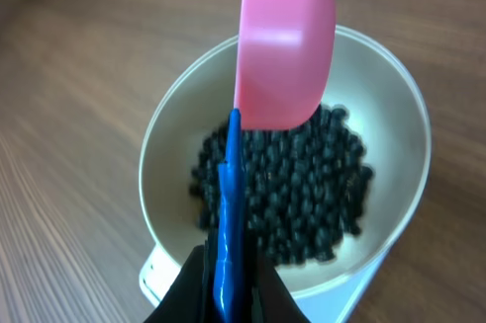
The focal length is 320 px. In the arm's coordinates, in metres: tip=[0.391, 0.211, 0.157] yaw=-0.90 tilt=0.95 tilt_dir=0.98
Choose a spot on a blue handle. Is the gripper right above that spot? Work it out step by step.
Blue handle: pixel (228, 275)
Going straight down, the gripper lands at: (299, 281)
Offset right in the picture ≈ 0.009 m (as if seen from straight overhead; perspective puts the point's pixel left of the landing spot)
Offset up in the picture ≈ -0.005 m
Picture right, in the arm's axes = (cos(yaw), sin(yaw)) = (cos(-0.90), sin(-0.90)) = (0.622, -0.783)
Picture up, in the arm's axes = (-sin(yaw), cos(yaw)) = (0.783, 0.622)
Move = offset right * picture right + offset up * picture up = 0.009 * (0.622, -0.783) + (-0.005) * (0.783, 0.622) = (0.002, -0.010) m
New position = tip + move = (0.391, 0.211) + (0.002, -0.010) = (0.393, 0.201) m
Length of the move = sqrt(0.002^2 + (-0.010)^2) = 0.010 m
Lined up (within 0.02 m)? 0.010 < 0.02, so yes
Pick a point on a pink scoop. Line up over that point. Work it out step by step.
Pink scoop: pixel (287, 13)
Going straight down, the gripper lands at: (299, 281)
Offset right in the picture ≈ 0.027 m (as if seen from straight overhead; perspective puts the point's pixel left of the landing spot)
Offset up in the picture ≈ 0.076 m
Picture right, in the arm's axes = (cos(yaw), sin(yaw)) = (cos(-0.90), sin(-0.90)) = (0.622, -0.783)
Picture up, in the arm's axes = (-sin(yaw), cos(yaw)) = (0.783, 0.622)
Move = offset right * picture right + offset up * picture up = 0.027 * (0.622, -0.783) + 0.076 * (0.783, 0.622) = (0.076, 0.026) m
New position = tip + move = (0.391, 0.211) + (0.076, 0.026) = (0.467, 0.237) m
Length of the move = sqrt(0.076^2 + 0.026^2) = 0.080 m
Already lined up (within 0.02 m)? 0.080 >= 0.02, so no
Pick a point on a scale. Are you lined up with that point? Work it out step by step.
Scale: pixel (327, 307)
Going straight down, the gripper lands at: (299, 281)
Offset right in the picture ≈ 0.006 m
Offset up in the picture ≈ -0.013 m
Picture right, in the arm's axes = (cos(yaw), sin(yaw)) = (cos(-0.90), sin(-0.90)) = (0.622, -0.783)
Picture up, in the arm's axes = (-sin(yaw), cos(yaw)) = (0.783, 0.622)
Move = offset right * picture right + offset up * picture up = 0.006 * (0.622, -0.783) + (-0.013) * (0.783, 0.622) = (-0.006, -0.013) m
New position = tip + move = (0.391, 0.211) + (-0.006, -0.013) = (0.385, 0.198) m
Length of the move = sqrt((-0.006)^2 + (-0.013)^2) = 0.014 m
Lined up (within 0.02 m)? 0.014 < 0.02, so yes
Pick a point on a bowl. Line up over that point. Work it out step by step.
Bowl: pixel (370, 86)
Going straight down, the gripper lands at: (299, 281)
Offset right in the picture ≈ 0.055 m
Offset up in the picture ≈ 0.108 m
Picture right, in the arm's axes = (cos(yaw), sin(yaw)) = (cos(-0.90), sin(-0.90)) = (0.622, -0.783)
Picture up, in the arm's axes = (-sin(yaw), cos(yaw)) = (0.783, 0.622)
Move = offset right * picture right + offset up * picture up = 0.055 * (0.622, -0.783) + 0.108 * (0.783, 0.622) = (0.119, 0.024) m
New position = tip + move = (0.391, 0.211) + (0.119, 0.024) = (0.510, 0.235) m
Length of the move = sqrt(0.119^2 + 0.024^2) = 0.121 m
Already lined up (within 0.02 m)? 0.121 >= 0.02, so no
